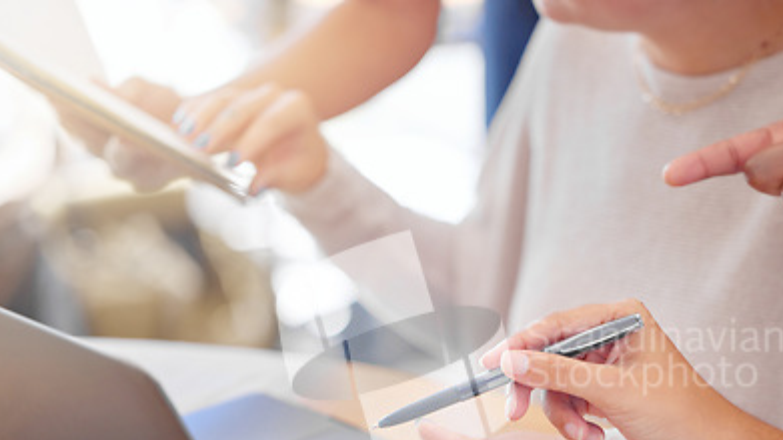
Are the camera and the pen near (x=501, y=379) separated by more than 170 cm?
(A) No
(B) Yes
(A) No
Where along the depth axis is the surface at (x=777, y=275), counting from the camera?
(A) 200.6 cm
(B) 110.3 cm
(B) 110.3 cm
Tell me how far it is between the surface at (x=721, y=75) and the pen near (x=501, y=379).
(A) 47.4 cm
(B) 126.7 cm
(C) 207.1 cm
(D) 77.5 cm
(A) 47.4 cm
What depth does the camera see the surface at (x=721, y=75) at?
(A) 118.2 cm
(B) 180.9 cm
(C) 50.5 cm
(D) 77.2 cm
(A) 118.2 cm
Depth reading at the surface at (x=781, y=143)?
(A) 93.3 cm
(B) 47.3 cm
(A) 93.3 cm
